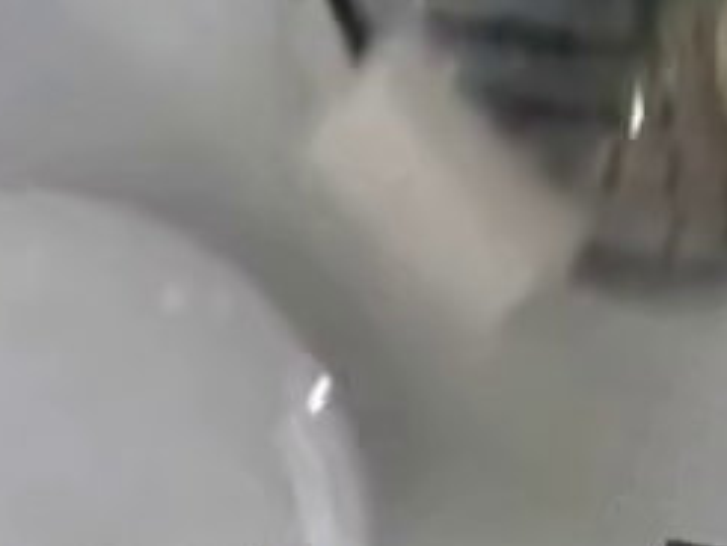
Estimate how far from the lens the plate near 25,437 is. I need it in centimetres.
The depth is 46.0 cm.
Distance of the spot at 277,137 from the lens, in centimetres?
I'd estimate 48.9 cm.
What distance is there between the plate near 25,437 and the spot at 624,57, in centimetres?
Around 31.4 cm, point to point.
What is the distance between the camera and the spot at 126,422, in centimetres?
The spot at 126,422 sits about 46.8 cm away.
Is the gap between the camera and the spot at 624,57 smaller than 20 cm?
No.
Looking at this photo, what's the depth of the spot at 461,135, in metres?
It's roughly 0.297 m from the lens.
